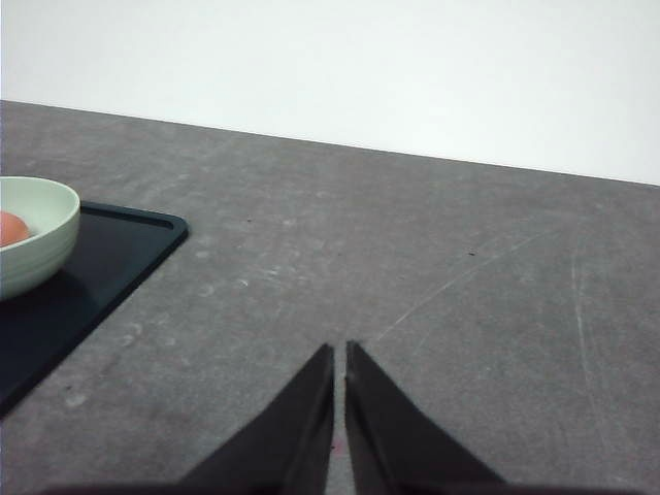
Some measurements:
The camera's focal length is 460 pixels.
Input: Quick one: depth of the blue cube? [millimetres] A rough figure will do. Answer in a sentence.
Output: I'd need a view that shows the blue cube, and this one doesn't.
